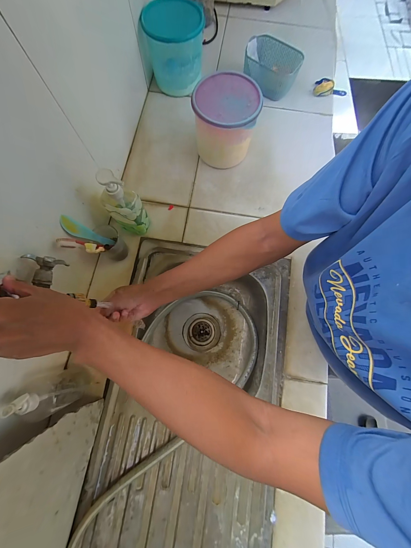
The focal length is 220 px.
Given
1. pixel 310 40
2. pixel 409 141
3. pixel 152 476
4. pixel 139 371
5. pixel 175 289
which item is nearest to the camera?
pixel 409 141

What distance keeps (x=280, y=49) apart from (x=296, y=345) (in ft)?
2.75

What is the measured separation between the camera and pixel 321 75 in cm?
93.8

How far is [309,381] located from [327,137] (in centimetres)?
68.4

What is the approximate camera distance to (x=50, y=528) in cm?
37.4

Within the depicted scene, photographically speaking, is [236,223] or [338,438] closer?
[338,438]

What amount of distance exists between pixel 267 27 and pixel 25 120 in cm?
91.7

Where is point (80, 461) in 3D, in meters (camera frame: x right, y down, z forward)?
(-0.249, 0.373, 0.432)

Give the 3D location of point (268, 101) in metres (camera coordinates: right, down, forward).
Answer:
(0.201, -0.551, 0.695)

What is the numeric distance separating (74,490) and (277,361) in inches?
18.89

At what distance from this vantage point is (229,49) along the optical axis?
76.6cm

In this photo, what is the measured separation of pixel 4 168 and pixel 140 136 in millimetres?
369

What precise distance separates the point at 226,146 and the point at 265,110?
25.8cm

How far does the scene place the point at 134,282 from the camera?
564 mm

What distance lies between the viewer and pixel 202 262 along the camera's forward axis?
0.39 meters

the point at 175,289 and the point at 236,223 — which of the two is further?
the point at 236,223

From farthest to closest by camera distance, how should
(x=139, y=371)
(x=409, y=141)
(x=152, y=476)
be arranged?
1. (x=152, y=476)
2. (x=139, y=371)
3. (x=409, y=141)

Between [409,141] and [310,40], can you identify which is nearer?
[409,141]

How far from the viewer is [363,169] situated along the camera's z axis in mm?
226

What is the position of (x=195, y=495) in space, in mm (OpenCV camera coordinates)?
(-21, 460, 450)

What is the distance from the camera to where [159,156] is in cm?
66.4

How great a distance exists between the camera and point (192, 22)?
1.903 feet

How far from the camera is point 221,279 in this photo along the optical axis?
0.40 meters
